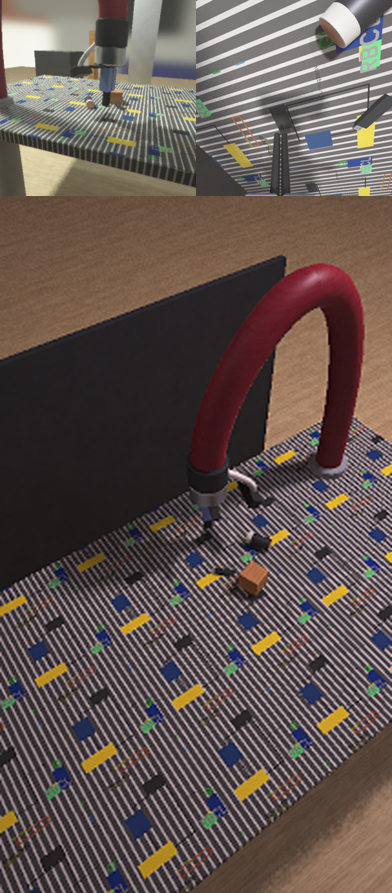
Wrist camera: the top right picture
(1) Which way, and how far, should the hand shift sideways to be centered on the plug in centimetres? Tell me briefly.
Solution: Around 9.6 centimeters to the right.
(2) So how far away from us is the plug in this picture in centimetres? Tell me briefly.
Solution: Looks like 11.7 centimeters.
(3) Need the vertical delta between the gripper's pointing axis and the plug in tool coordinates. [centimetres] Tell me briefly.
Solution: 0.7 centimeters up relative to the gripper axis.
